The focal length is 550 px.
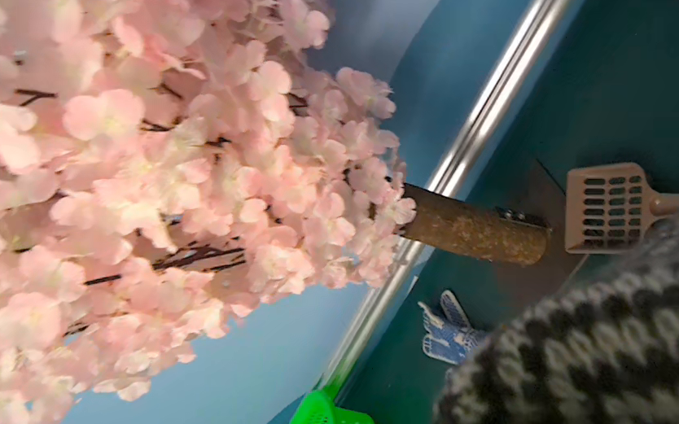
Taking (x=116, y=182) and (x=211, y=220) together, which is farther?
(x=211, y=220)

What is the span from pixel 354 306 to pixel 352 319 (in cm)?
2.7

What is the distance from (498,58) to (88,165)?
52.0 centimetres

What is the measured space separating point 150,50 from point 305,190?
0.162 m

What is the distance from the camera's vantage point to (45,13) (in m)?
0.331

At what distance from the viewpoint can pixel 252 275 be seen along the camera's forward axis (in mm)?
477

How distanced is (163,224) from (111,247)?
0.036 m

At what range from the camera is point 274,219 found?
49.0 centimetres

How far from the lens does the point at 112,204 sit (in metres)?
0.402

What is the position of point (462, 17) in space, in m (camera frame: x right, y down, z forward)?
(0.157, -0.230, 0.659)

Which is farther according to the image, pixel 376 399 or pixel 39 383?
pixel 376 399

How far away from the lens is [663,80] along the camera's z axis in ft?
1.713

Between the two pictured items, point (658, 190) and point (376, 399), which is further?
point (376, 399)

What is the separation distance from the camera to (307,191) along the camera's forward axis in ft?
1.533

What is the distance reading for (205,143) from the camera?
16.95 inches

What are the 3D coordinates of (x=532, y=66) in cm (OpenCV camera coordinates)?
(25.4, -17.9, 67.5)

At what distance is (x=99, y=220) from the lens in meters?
0.413

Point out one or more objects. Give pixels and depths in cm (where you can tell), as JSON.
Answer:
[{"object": "scoop", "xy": [606, 206], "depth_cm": 54.8}, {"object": "glove", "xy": [446, 332]}, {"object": "tree", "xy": [45, 119], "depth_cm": 35.1}]
